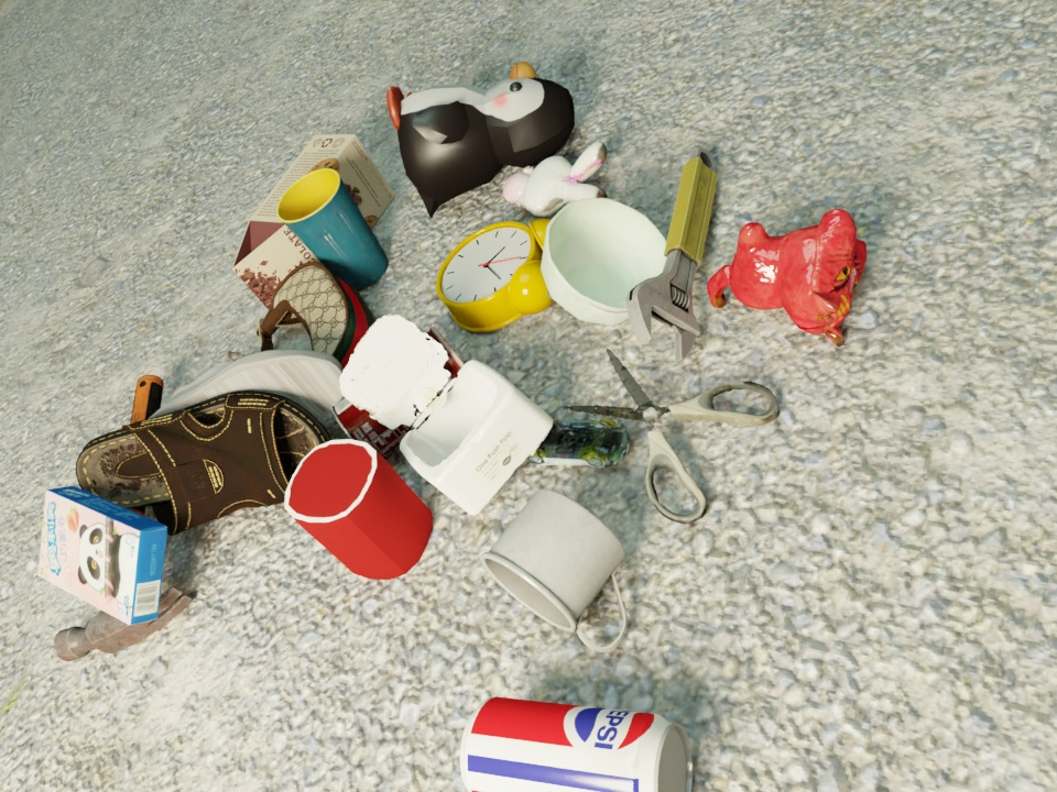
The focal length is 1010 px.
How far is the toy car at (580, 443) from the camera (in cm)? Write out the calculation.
Endpoints: (540, 444), (628, 448)
True size ~ 7.1 cm
Size in pixels = sqrt((628 - 540)**2 + (448 - 444)**2) = 88 px
Distance = focal length * true size / size in pixels = 1010 * 7.1 / 88 = 81.5 cm
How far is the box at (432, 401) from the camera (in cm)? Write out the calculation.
Endpoints: (359, 341), (518, 467)
True size ~ 17.0 cm
Size in pixels = sqrt((518 - 359)**2 + (467 - 341)**2) = 203 px
Distance = focal length * true size / size in pixels = 1010 * 17.0 / 203 = 84.6 cm
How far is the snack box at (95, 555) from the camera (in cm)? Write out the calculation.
Endpoints: (48, 490), (154, 618)
True size ~ 15.3 cm
Size in pixels = sqrt((154 - 48)**2 + (618 - 490)**2) = 166 px
Distance = focal length * true size / size in pixels = 1010 * 15.3 / 166 = 93.1 cm
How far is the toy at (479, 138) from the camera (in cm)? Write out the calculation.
Endpoints: (405, 171), (568, 91)
True size ~ 19.5 cm
Size in pixels = sqrt((568 - 405)**2 + (171 - 91)**2) = 182 px
Distance = focal length * true size / size in pixels = 1010 * 19.5 / 182 = 108.2 cm
